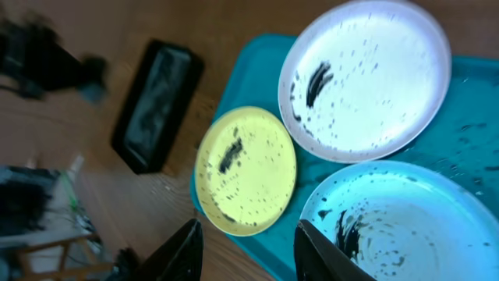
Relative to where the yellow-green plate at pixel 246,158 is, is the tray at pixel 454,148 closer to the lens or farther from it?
Closer
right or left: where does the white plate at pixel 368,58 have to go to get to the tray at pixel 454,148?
Right
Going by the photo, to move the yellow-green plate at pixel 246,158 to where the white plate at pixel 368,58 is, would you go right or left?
Right
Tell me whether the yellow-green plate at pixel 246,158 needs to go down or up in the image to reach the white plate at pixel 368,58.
Up
